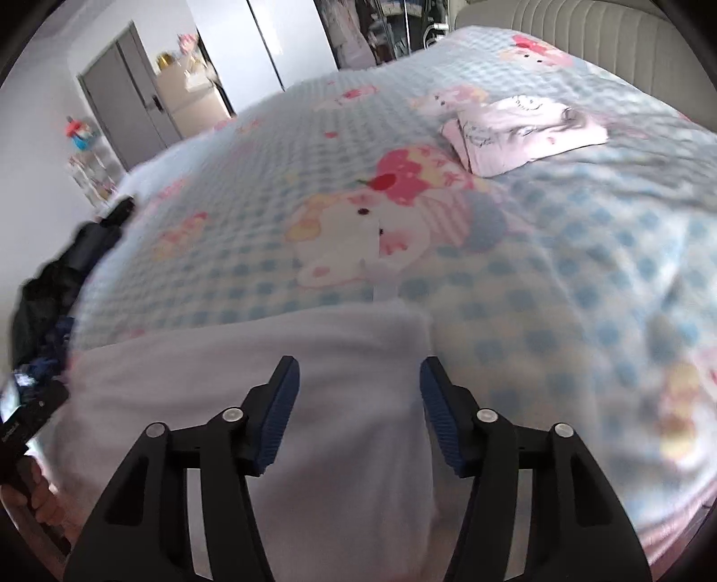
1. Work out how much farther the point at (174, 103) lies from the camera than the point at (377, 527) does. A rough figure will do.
1272 mm
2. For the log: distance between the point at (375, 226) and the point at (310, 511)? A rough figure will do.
215 mm
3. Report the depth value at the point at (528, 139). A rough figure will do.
216 mm
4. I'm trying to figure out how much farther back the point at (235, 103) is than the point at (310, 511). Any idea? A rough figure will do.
1363 mm
